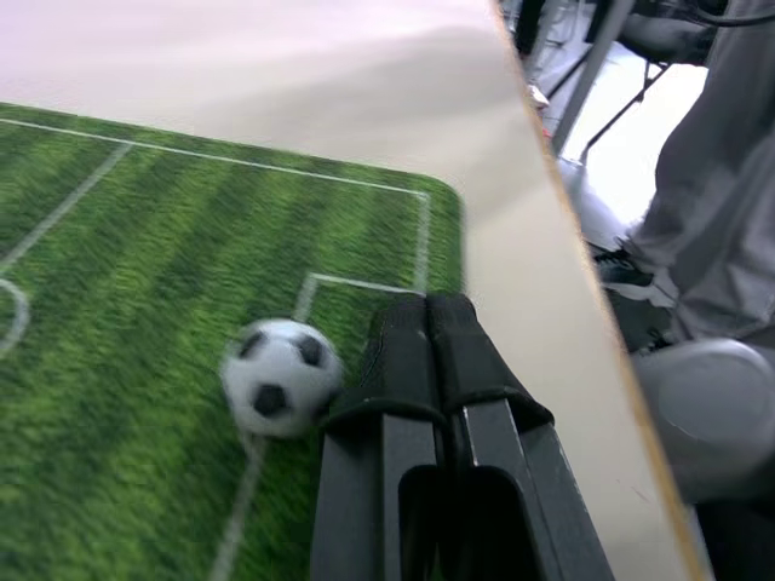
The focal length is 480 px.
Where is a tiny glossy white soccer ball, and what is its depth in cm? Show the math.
Location: (281, 374)
Edges: (222, 378), (342, 378)
Span in pixels = 342 - 222 = 120 px
True span ≈ 2.4 cm
Distance from the camera = focal length * true span / span in pixels = 480 * 2.4 / 120 = 9.6 cm
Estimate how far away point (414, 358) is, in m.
0.073
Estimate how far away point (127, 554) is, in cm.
8.5
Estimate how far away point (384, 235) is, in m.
0.147
